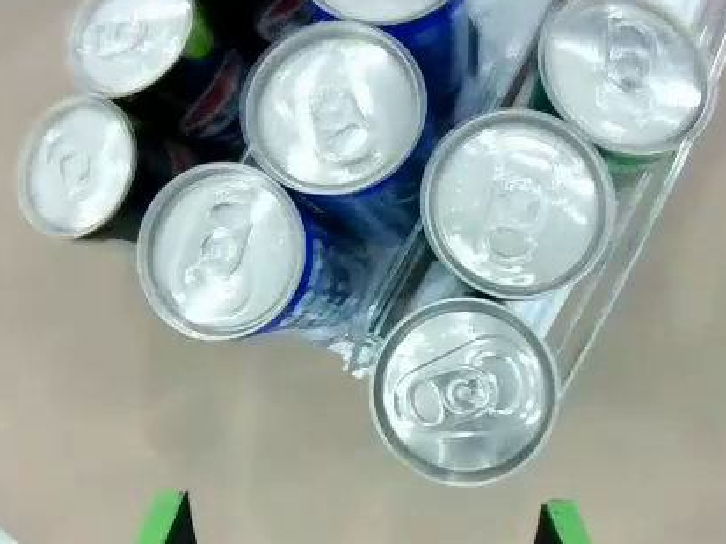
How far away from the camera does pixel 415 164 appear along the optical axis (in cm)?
18.8

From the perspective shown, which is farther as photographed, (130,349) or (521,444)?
(130,349)

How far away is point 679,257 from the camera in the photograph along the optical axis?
11.50 inches

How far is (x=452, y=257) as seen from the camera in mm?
172

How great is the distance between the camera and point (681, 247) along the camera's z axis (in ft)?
0.958

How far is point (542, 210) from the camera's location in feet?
0.551

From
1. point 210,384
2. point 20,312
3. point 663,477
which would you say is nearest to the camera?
point 663,477

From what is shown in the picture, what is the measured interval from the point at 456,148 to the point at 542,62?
0.037m

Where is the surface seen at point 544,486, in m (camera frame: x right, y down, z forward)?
(0.092, 0.107, 0.297)

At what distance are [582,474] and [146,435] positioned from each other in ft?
0.776

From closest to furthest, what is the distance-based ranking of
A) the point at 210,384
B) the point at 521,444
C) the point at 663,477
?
the point at 521,444
the point at 663,477
the point at 210,384

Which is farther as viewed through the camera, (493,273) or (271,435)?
(271,435)

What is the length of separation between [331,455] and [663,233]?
0.204m

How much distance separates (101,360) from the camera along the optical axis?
1.113ft

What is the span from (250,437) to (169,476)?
5.6 centimetres

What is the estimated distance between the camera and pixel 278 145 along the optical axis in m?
0.180

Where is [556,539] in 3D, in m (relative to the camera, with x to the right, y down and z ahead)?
(0.041, 0.055, 0.119)

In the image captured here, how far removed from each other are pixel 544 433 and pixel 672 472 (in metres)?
0.173

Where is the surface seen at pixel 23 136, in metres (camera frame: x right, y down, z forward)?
(-0.213, -0.090, 0.357)

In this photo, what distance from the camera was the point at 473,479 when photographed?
16.8cm

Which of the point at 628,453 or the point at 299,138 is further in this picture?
the point at 628,453

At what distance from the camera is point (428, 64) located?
0.676 ft

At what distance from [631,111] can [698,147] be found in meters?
0.158
